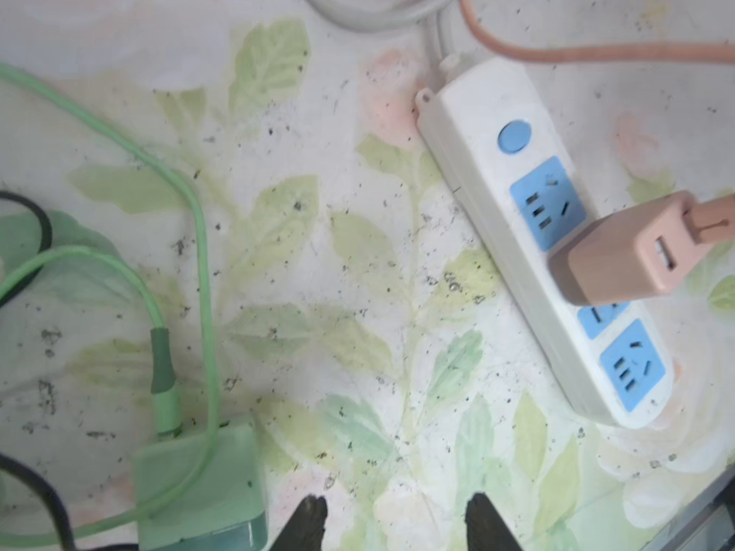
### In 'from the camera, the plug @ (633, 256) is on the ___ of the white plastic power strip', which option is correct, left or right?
Right.

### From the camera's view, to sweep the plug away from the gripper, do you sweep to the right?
Yes.

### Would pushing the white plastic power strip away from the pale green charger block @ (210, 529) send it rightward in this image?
Yes.

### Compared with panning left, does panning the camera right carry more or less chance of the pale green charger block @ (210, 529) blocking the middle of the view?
Less.

